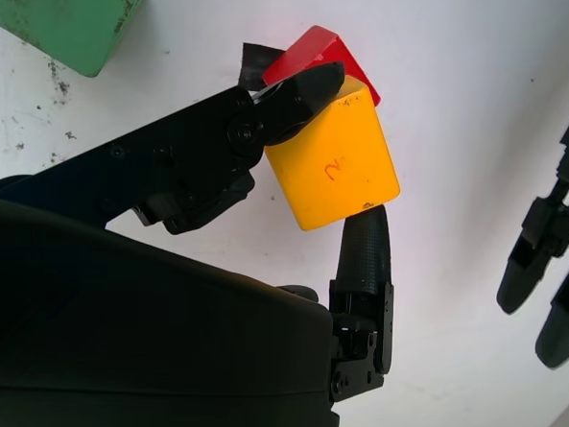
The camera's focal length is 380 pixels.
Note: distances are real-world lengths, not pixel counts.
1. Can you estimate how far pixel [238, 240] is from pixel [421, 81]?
19.0 cm
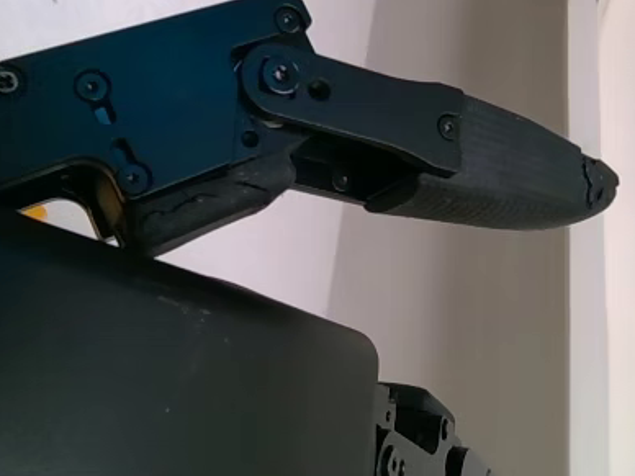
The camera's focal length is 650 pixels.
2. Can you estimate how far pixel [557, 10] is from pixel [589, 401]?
59.0 cm
